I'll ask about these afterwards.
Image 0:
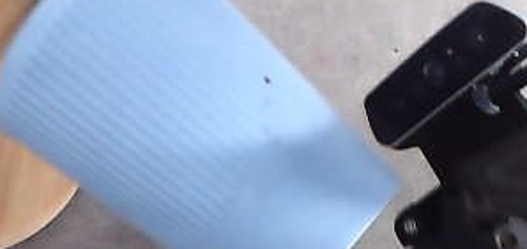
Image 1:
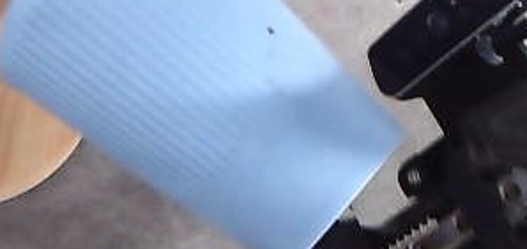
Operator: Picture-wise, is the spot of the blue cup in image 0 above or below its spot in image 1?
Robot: Below.
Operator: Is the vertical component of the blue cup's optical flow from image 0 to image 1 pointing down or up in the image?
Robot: Up.
